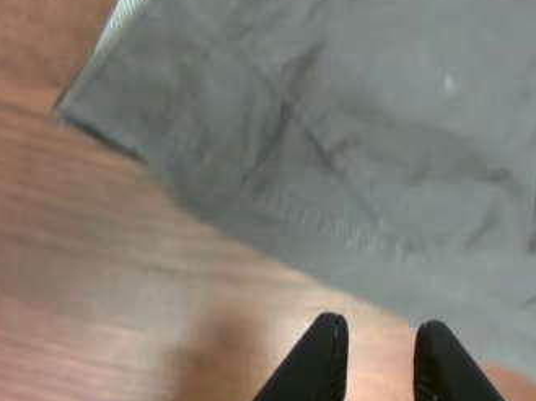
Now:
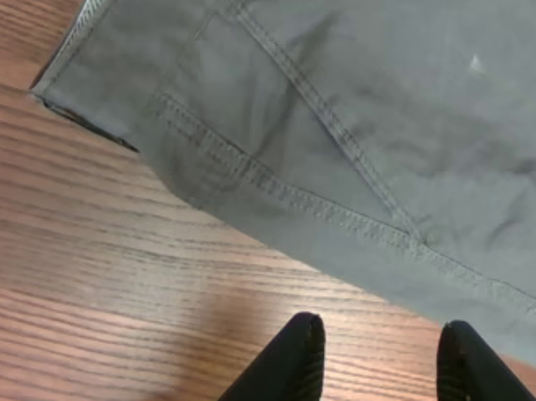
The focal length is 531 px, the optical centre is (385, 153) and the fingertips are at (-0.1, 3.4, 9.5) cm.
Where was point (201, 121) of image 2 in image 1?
[204, 137]
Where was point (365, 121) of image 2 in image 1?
[352, 135]
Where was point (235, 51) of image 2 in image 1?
[235, 74]
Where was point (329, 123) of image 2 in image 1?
[320, 137]
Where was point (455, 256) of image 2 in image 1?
[438, 261]
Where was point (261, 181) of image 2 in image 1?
[258, 193]
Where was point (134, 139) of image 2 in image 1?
[145, 152]
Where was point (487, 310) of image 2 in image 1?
[471, 315]
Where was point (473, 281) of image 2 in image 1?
[456, 285]
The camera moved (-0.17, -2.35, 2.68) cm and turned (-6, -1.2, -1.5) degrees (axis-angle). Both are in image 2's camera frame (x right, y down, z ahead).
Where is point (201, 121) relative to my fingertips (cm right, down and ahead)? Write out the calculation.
In image 1: (204, 137)
Lens distortion: small
With the camera's turn undone = (204, 137) rotated by (6, 1.2, 1.5) degrees = (216, 77)
Shift in y = 77 - 121 = -44 px
Pixels from centre = 77 - 153 = -76 px
Depth = (focal length * move down - pixels from centre * move ahead) / shift = (531 * (-2.35) - (-76) * 2.68) / (-44) = (-1247.85 - (-203.68)) / (-44) = -1044.17 / (-44) = 23.7 cm
Right of the camera = (x - centre x) * depth / focal length = (201 - 385) * 23.7 / 531 = -8.2 cm
Down from the camera = (y - centre y) * depth / focal length = (121 - 153) * 23.7 / 531 = -1.4 cm
From the fingertips = (right, down, depth) - fingertips = (-8.2, -1.4, 23.7) - (-0.1, 3.4, 9.5) = (-8.1, -4.8, 14.2) cm
If I closed now, would that point be between the fingertips? no
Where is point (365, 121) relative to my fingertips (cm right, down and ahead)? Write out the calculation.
In image 1: (352, 135)
Lens distortion: small
With the camera's turn undone = (352, 135) rotated by (6, 1.2, 1.5) degrees = (364, 78)
Shift in y = 78 - 121 = -43 px
Pixels from centre = 78 - 153 = -75 px
Depth = (focal length * move down - pixels from centre * move ahead) / shift = (531 * (-2.35) - (-75) * 2.68) / (-43) = (-1247.85 - (-201)) / (-43) = -1046.85 / (-43) = 24.3 cm
Right of the camera = (x - centre x) * depth / focal length = (365 - 385) * 24.3 / 531 = -0.9 cm
Down from the camera = (y - centre y) * depth / focal length = (121 - 153) * 24.3 / 531 = -1.5 cm
From the fingertips = (right, down, depth) - fingertips = (-0.9, -1.5, 24.3) - (-0.1, 3.4, 9.5) = (-0.8, -4.9, 14.8) cm
If I closed now, would that point be between the fingertips? no
